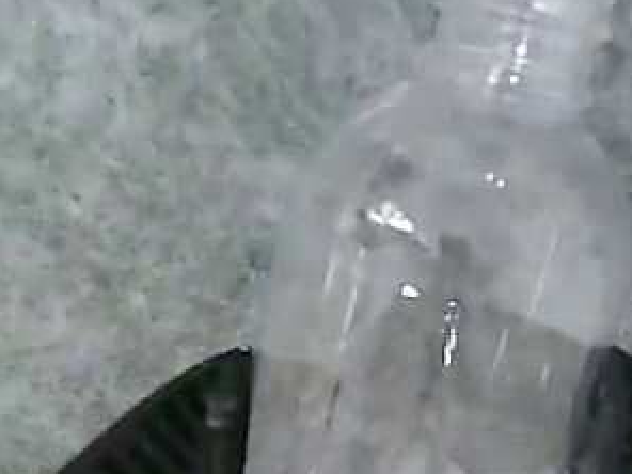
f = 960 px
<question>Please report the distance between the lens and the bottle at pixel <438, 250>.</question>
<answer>around 0.13 m</answer>
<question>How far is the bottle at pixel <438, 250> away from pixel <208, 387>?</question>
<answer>around 0.03 m</answer>
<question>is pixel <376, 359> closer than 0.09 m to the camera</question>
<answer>no</answer>
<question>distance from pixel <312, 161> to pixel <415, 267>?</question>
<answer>around 0.02 m</answer>
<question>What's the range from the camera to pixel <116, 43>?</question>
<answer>around 0.13 m</answer>
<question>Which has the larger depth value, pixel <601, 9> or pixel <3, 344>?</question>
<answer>pixel <3, 344></answer>
